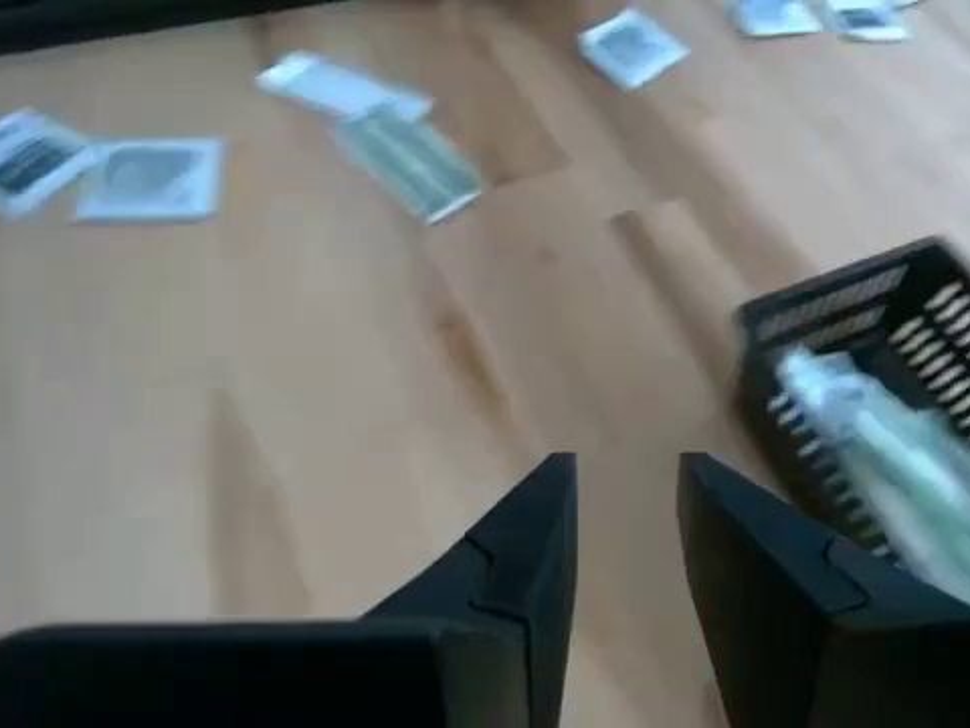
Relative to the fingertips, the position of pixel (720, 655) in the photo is lower.
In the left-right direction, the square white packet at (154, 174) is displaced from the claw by 213mm left.
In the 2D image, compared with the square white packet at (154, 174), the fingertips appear lower.
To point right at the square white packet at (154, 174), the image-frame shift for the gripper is up.
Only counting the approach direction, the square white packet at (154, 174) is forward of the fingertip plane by 228mm.
